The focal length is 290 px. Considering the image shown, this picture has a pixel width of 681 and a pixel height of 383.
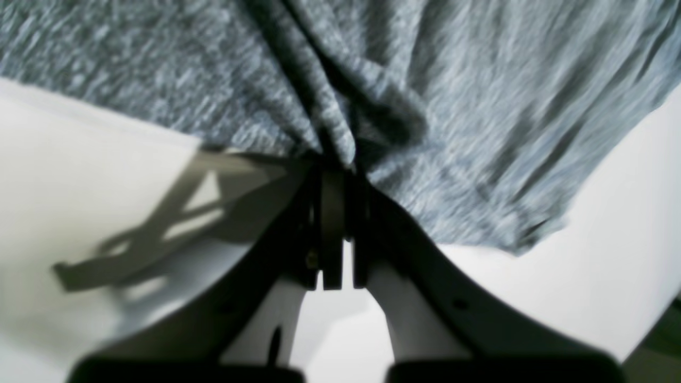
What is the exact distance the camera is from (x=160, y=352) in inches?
1.81

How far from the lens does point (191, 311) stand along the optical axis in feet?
0.18

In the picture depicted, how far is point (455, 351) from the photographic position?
0.165 ft

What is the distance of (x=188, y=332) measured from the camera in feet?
0.16

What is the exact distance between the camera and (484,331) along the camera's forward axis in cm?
5.1

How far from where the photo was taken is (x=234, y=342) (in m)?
0.05

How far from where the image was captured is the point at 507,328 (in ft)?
0.17

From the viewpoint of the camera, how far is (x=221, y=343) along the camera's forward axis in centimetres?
4.8

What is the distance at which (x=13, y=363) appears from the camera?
0.11m
